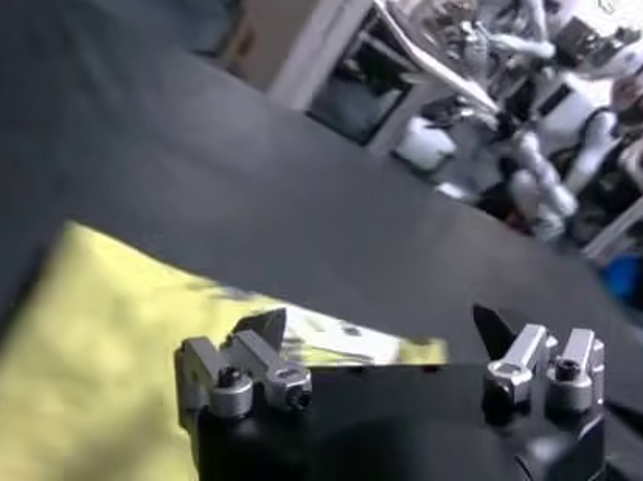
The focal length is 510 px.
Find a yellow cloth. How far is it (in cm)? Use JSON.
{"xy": [70, 408], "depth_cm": 22.2}
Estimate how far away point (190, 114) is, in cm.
48.6
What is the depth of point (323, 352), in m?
0.33
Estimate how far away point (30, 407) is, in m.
0.21
